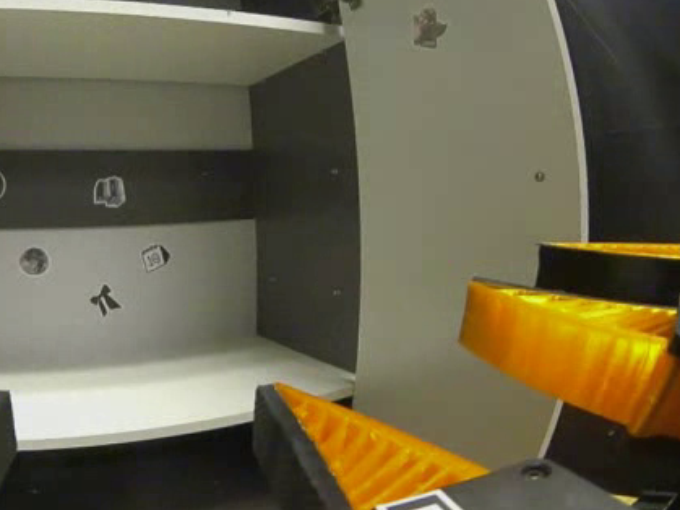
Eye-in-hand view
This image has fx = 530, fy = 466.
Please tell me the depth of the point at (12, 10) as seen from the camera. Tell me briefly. The point at (12, 10) sits 340 millimetres from the camera.
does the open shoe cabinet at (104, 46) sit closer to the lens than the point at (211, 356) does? Yep.
